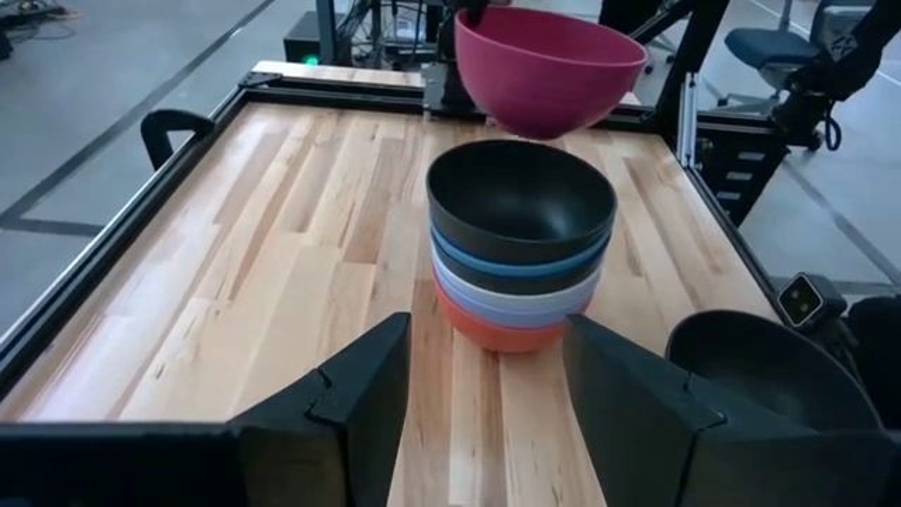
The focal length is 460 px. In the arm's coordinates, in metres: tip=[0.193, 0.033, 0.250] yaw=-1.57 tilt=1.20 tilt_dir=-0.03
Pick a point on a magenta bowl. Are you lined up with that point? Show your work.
Magenta bowl: pixel (548, 69)
Going straight down, the gripper lands: below the picture
Gap right in the picture ~ 0.055 m
Gap up in the picture ~ 0.240 m
Picture right, in the arm's axes = (cos(yaw), sin(yaw)) = (cos(-1.57), sin(-1.57)) = (0.001, -1.000)
Picture up, in the arm's axes = (-sin(yaw), cos(yaw)) = (1.000, 0.001)
Move = gap right * picture right + gap up * picture up = 0.055 * (0.001, -1.000) + 0.240 * (1.000, 0.001) = (0.240, -0.055) m
Target = tip + move = (0.193, 0.033) + (0.240, -0.055) = (0.433, -0.022) m
Length of the move = sqrt(0.240**2 + (-0.055)**2) = 0.246 m
Lined up (within 0.02 m)? 0.246 >= 0.02, so no
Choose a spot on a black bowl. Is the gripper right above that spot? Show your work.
Black bowl: pixel (769, 369)
Going straight down, the gripper lands: below the picture
Gap right in the picture ~ 0.283 m
Gap up in the picture ~ 0.161 m
Picture right, in the arm's axes = (cos(yaw), sin(yaw)) = (cos(-1.57), sin(-1.57)) = (0.001, -1.000)
Picture up, in the arm's axes = (-sin(yaw), cos(yaw)) = (1.000, 0.001)
Move = gap right * picture right + gap up * picture up = 0.283 * (0.001, -1.000) + 0.161 * (1.000, 0.001) = (0.161, -0.283) m
Target = tip + move = (0.193, 0.033) + (0.161, -0.283) = (0.354, -0.250) m
Length of the move = sqrt(0.161**2 + (-0.283)**2) = 0.326 m
Lined up (within 0.02 m)? 0.326 >= 0.02, so no
